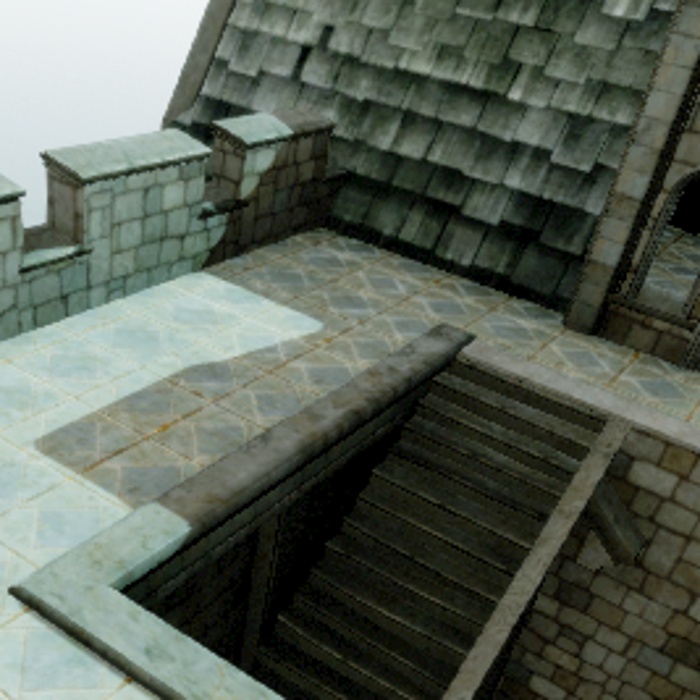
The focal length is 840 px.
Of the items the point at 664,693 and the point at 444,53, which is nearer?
the point at 664,693

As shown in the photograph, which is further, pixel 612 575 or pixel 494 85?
pixel 494 85

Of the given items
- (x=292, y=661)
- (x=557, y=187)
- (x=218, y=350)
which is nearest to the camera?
(x=292, y=661)

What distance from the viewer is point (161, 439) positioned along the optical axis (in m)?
8.47

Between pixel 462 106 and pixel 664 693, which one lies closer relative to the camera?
pixel 664 693

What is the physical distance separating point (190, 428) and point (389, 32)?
372 inches

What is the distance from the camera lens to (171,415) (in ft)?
29.3

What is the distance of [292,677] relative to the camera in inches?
380

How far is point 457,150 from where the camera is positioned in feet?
48.6

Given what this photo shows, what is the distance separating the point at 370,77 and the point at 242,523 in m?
9.73

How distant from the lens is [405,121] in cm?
1529

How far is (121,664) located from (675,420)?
7.81 m

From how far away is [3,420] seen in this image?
27.1 ft

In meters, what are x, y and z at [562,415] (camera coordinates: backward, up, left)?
(-11.13, -0.92, -2.68)

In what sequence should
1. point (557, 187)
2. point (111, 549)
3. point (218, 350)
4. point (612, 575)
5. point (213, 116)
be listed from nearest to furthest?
point (111, 549) < point (218, 350) < point (612, 575) < point (557, 187) < point (213, 116)

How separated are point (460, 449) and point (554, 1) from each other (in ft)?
25.3

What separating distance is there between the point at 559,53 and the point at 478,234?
113 inches

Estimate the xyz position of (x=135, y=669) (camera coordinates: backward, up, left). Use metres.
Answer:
(-5.55, -2.26, 1.53)

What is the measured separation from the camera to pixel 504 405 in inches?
442

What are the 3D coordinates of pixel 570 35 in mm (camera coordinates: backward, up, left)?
(-14627, 4553, -3255)

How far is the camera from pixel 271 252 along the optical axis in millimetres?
13812

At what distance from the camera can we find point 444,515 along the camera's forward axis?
415 inches

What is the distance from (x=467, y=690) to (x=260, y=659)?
2.57m
